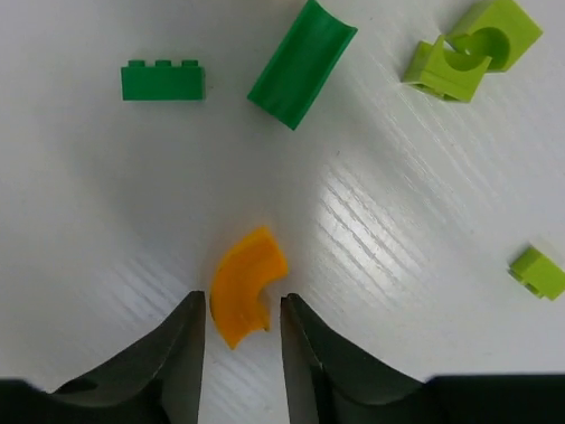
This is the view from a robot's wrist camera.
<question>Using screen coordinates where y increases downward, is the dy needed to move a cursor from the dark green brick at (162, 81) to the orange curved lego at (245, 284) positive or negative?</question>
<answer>positive</answer>
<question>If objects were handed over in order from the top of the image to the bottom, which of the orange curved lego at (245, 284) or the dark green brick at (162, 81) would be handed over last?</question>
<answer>the orange curved lego</answer>
